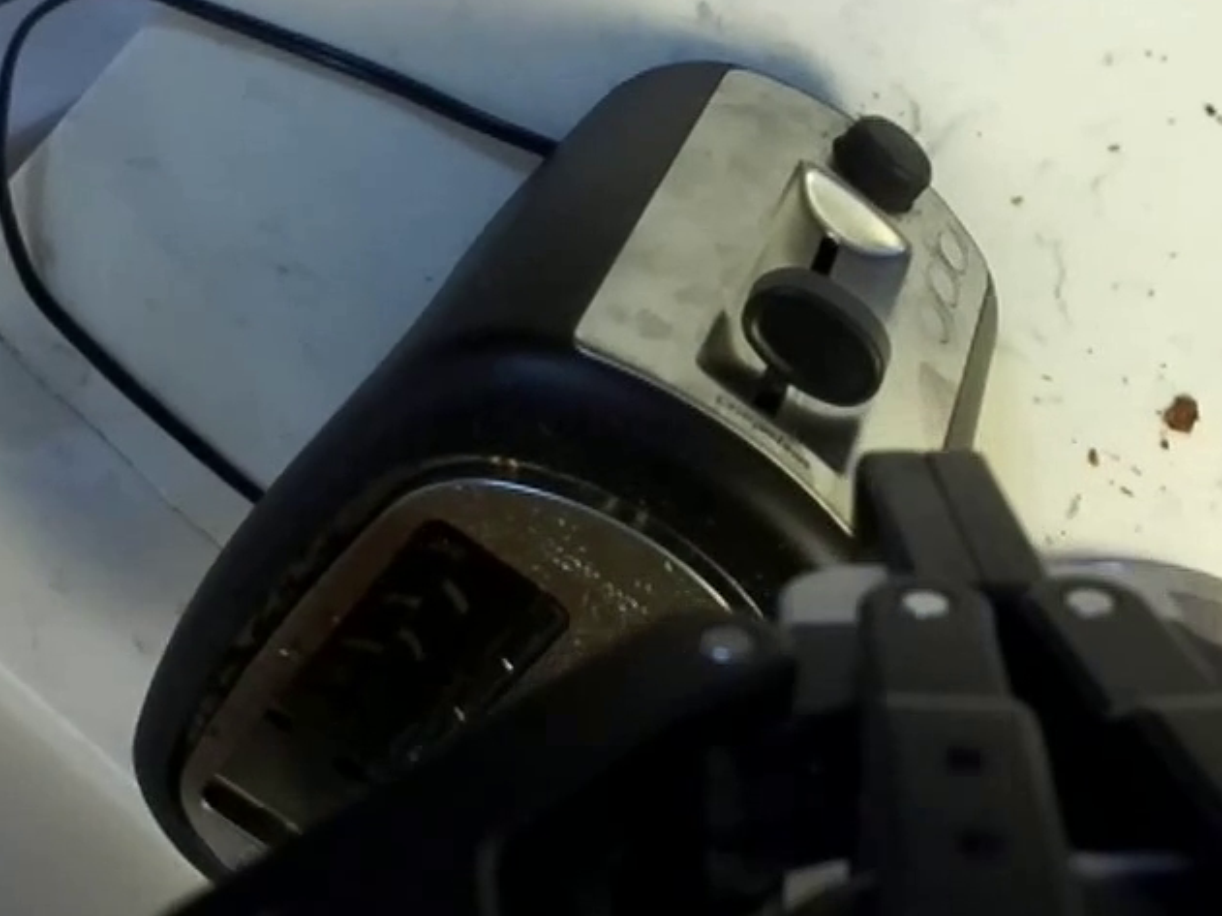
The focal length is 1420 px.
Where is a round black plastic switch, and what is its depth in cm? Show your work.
Location: (812, 330)
Edges: (749, 296), (881, 373)
Apparent size = √((881 − 749)² + (373 − 296)²) = 153 px
True size ≈ 3.5 cm
Depth = focal length × true size ÷ apparent size = 1420 × 3.5 ÷ 153 = 32.5 cm
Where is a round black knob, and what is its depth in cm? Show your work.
Location: (880, 161)
Edges: (846, 130), (919, 194)
Apparent size = √((919 − 846)² + (194 − 130)²) = 97 px
True size ≈ 2.7 cm
Depth = focal length × true size ÷ apparent size = 1420 × 2.7 ÷ 97 = 39.5 cm
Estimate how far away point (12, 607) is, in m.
0.530
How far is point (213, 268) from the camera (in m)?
0.533
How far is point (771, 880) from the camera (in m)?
0.126
